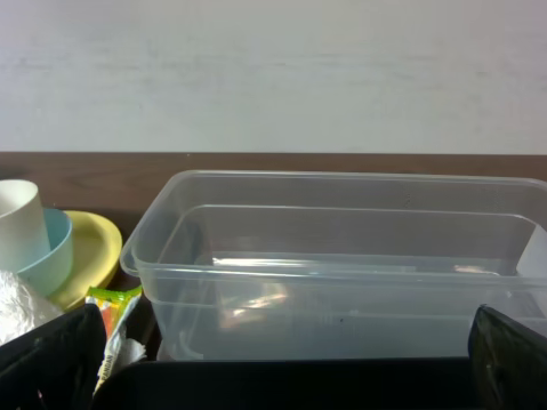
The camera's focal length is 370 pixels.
Query: In this wrist photo, which way must the plain round white cup be shifted sideways to sit at the horizontal centre?
Result: right
Query: If the gripper were moved to the right, would it end up farther from the white tissue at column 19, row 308? (Y/N)
Result: Y
Query: To land on the plain round white cup, should the white tissue move up or down on screen?
Result: up
